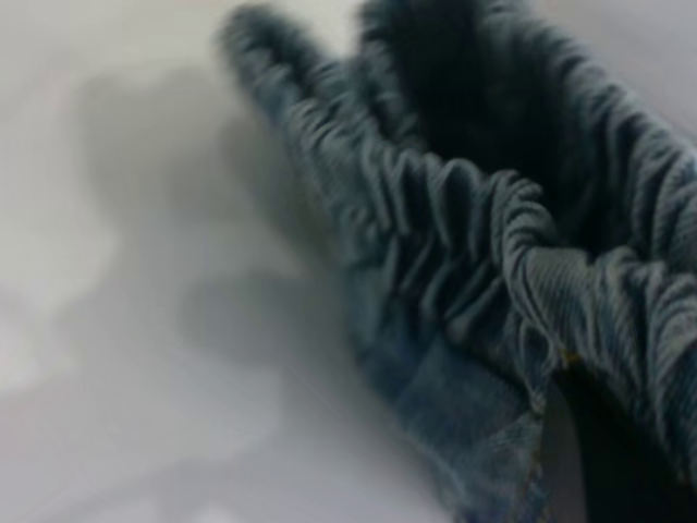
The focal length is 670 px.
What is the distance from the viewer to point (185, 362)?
0.176m

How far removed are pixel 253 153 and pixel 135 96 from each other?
0.120 feet

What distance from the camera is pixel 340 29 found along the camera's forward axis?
9.18 inches

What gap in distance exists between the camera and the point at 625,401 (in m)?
0.111

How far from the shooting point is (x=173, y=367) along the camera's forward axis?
0.570 ft

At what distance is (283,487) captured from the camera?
186 millimetres

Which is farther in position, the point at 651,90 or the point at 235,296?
the point at 651,90

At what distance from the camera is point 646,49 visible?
35.6 cm

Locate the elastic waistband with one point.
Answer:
(457, 218)

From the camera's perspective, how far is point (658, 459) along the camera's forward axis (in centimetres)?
9.8

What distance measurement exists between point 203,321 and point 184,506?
0.047 m

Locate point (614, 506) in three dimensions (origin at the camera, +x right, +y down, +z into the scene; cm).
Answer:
(3.2, 3.0, 8.4)

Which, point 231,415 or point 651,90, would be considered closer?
point 231,415

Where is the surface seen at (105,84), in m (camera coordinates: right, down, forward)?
(-0.067, -0.050, 0.181)

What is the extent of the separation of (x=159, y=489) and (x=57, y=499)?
0.024 meters

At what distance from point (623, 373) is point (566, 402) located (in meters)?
0.010

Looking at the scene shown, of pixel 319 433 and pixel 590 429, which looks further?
pixel 319 433

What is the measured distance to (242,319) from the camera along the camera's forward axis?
18.8 centimetres
